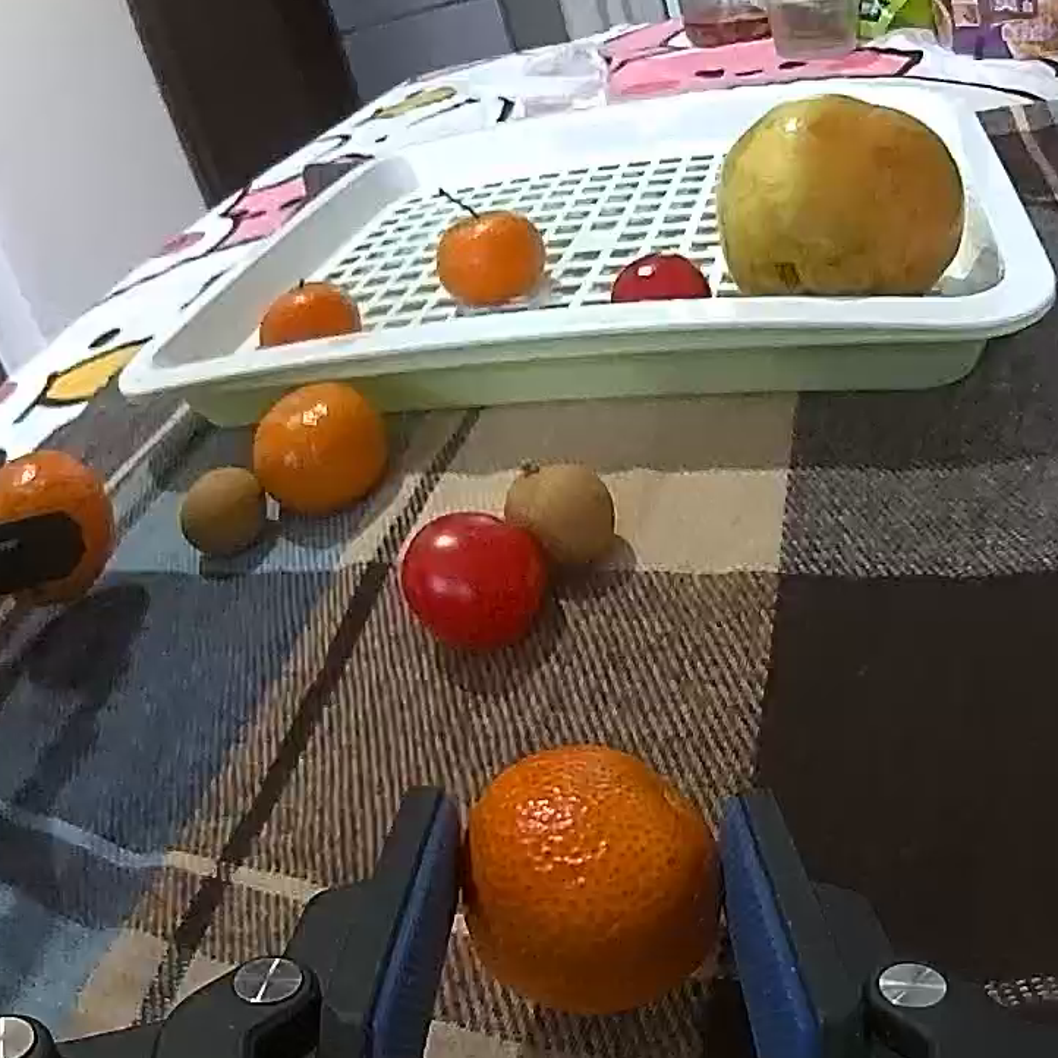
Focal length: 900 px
If the cherry tomato @ (x=468, y=570) marks the destination, how far should the small orange @ (x=589, y=868) travel left/right, up/down and forward/back as the camera sees it? Roughly is fine. left: 0.02 meters, up: 0.04 meters, forward: 0.08 meters
Is the width of the cherry tomato @ (x=468, y=570) under 0.07 meters? Write 1 for yes and 0 for no. 1
